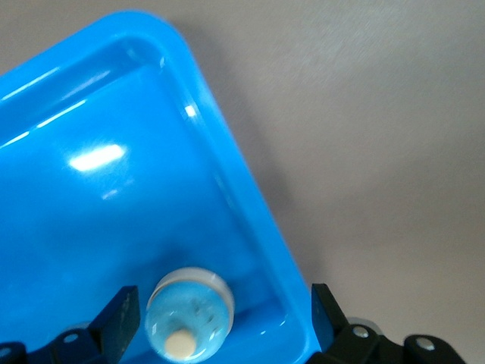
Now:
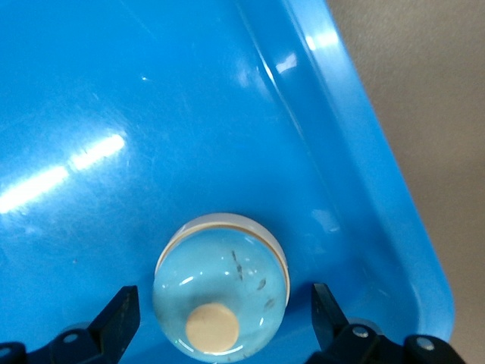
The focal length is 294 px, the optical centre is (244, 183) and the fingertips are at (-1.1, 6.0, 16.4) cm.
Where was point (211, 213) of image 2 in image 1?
[185, 267]
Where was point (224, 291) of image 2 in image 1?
[188, 323]
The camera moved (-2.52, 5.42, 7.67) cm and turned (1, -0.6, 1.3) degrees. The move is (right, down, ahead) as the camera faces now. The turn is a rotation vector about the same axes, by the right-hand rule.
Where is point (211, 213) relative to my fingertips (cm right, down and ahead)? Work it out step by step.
In image 1: (185, 267)
Lens distortion: small
Corrected for the turn = (185, 267) rotated by (-1, 0.6, -1.3) degrees = (190, 274)
Shift in y = 274 - 213 = 61 px
Pixels from centre = 274 - 183 = 91 px
Depth = (focal length * move down - pixels from centre * move ahead) / shift = (294 * 5.42 - 91 * 7.67) / 61 = (1593.48 - 697.97) / 61 = 895.51 / 61 = 14.7 cm
Right of the camera = (x - centre x) * depth / focal length = (211 - 244) * 14.7 / 294 = -1.6 cm
Down from the camera = (y - centre y) * depth / focal length = (213 - 183) * 14.7 / 294 = 1.5 cm
From the fingertips = (right, down, depth) - fingertips = (-1.6, 1.5, 14.7) - (-1.1, 6.0, 16.4) = (-0.5, -4.5, -1.7) cm
Would closing now pinch that exact spot? no
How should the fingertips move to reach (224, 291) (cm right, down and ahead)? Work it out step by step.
In image 1: (188, 323)
Lens distortion: small
Corrected for the turn = (188, 323) rotated by (-1, 0.6, -1.3) degrees = (194, 330)
Shift in y = 330 - 291 = 39 px
Pixels from centre = 330 - 183 = 147 px
Depth = (focal length * move down - pixels from centre * move ahead) / shift = (294 * 5.42 - 147 * 7.67) / 39 = (1593.48 - 1127.49) / 39 = 465.99 / 39 = 11.9 cm
Right of the camera = (x - centre x) * depth / focal length = (224 - 244) * 11.9 / 294 = -0.8 cm
Down from the camera = (y - centre y) * depth / focal length = (291 - 183) * 11.9 / 294 = 4.4 cm
From the fingertips = (right, down, depth) - fingertips = (-0.8, 4.4, 11.9) - (-1.1, 6.0, 16.4) = (0.3, -1.6, -4.5) cm
Would closing now pinch that exact spot? no
